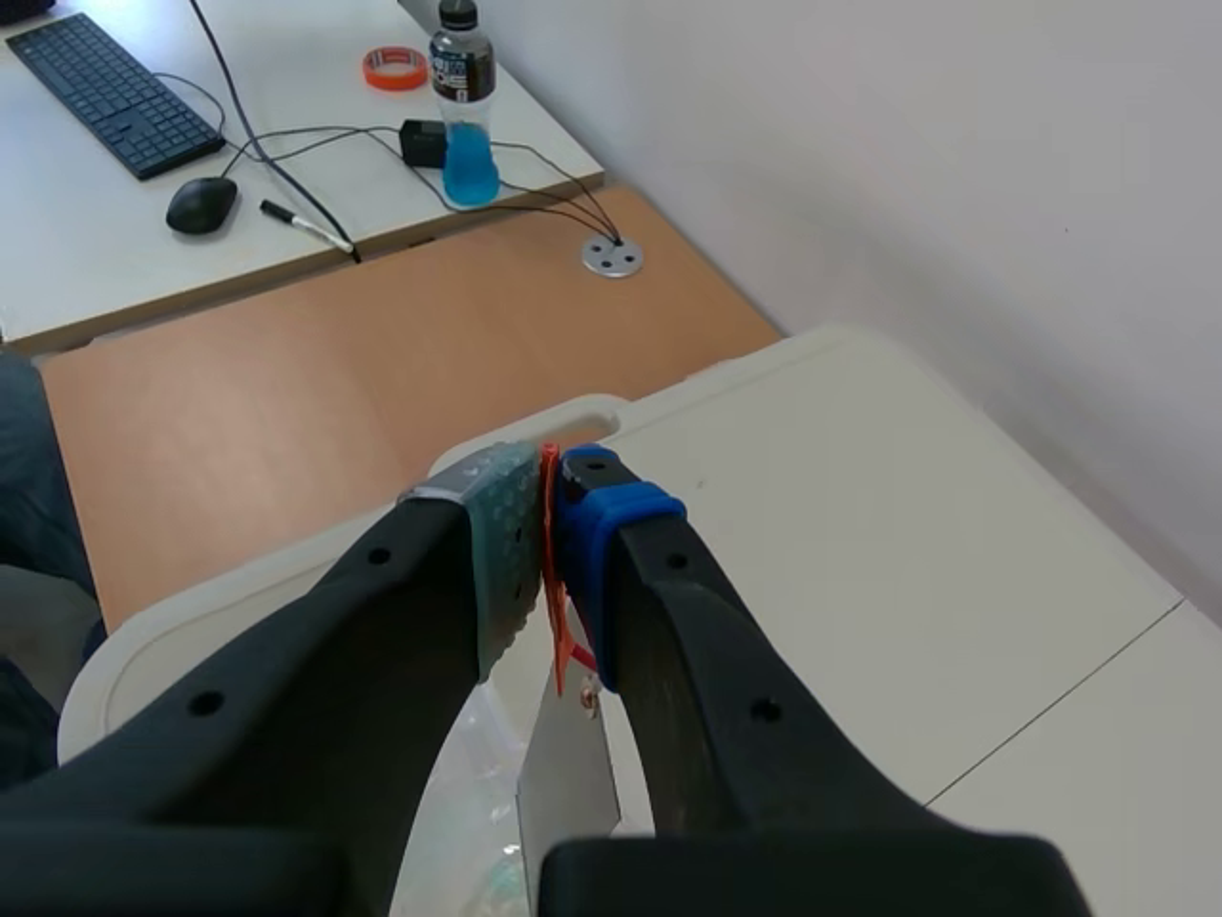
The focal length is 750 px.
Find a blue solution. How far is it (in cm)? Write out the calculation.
Pixel: (468, 176)
Opposite edges: (471, 125), (471, 205)
Apparent size = 205 − 125 = 80 px
True size ≈ 9.1 cm
Depth = focal length × true size ÷ apparent size = 750 × 9.1 ÷ 80 = 85.3 cm
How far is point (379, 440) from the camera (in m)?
0.71
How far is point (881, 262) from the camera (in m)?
0.68
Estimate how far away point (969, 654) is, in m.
0.39
